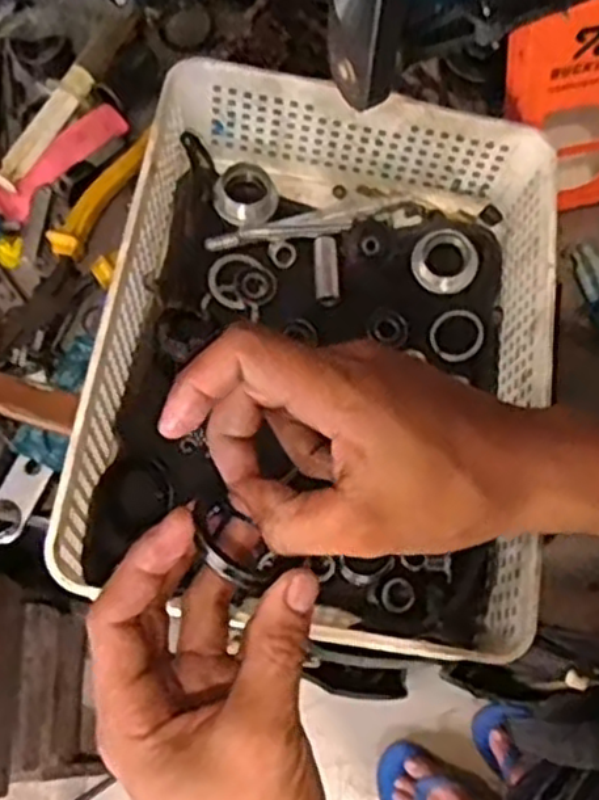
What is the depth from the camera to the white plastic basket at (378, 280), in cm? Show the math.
Edges: (413, 99), (309, 636)
Actual size across the view ≈ 32.7 cm
Size in pixels = sqrt((413 - 309)^2 + (636 - 99)^2) = 547 px
Focal length ≈ 870 px
Depth = focal length * actual size / size in pixels = 870 * 32.7 / 547 = 52.0 cm
